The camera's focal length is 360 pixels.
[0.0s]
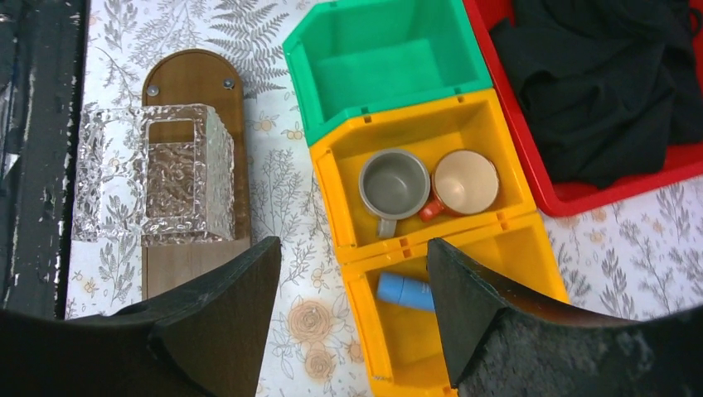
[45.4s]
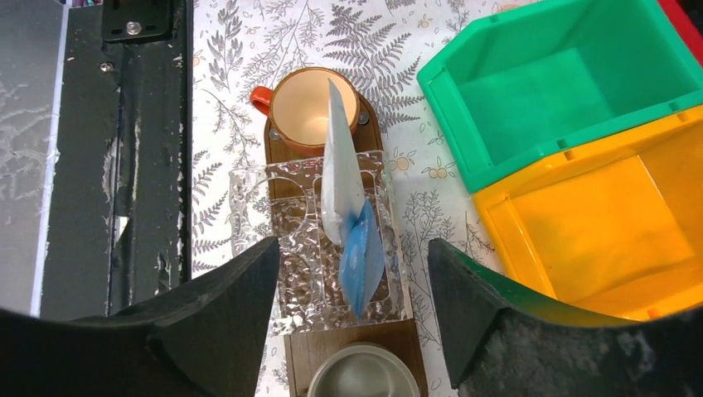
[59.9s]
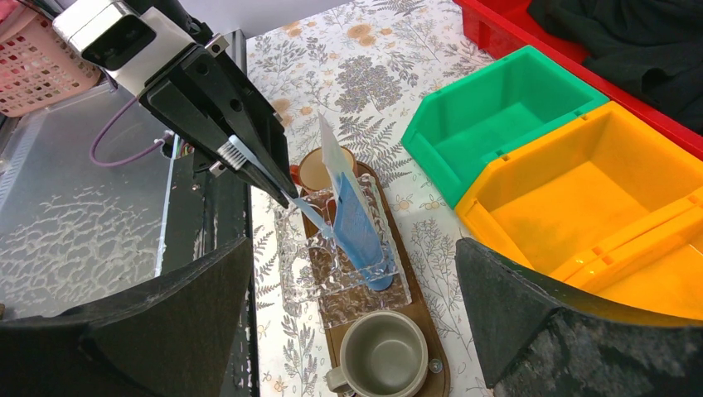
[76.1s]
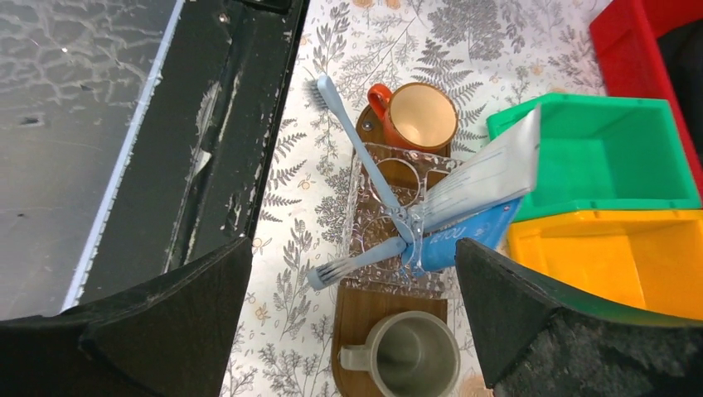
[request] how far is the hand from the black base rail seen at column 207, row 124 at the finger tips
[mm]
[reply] 272
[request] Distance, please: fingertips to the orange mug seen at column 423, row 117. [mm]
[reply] 204
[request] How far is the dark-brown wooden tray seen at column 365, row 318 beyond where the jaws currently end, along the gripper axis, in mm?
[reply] 39
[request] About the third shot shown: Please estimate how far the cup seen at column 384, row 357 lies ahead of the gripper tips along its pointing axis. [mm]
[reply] 13
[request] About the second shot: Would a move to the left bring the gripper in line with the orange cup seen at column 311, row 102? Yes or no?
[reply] Yes.
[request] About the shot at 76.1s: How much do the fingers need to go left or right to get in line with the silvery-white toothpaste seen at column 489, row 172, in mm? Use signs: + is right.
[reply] 80
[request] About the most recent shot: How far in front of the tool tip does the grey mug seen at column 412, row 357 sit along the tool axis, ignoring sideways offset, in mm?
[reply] 10
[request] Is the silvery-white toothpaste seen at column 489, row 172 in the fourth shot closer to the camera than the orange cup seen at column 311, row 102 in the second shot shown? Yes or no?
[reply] Yes.
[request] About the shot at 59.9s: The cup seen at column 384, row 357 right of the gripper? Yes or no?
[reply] Yes.
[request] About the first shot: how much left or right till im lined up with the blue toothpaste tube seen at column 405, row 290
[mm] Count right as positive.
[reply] 47
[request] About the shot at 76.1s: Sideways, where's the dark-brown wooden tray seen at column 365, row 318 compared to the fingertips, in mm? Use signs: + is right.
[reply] 10
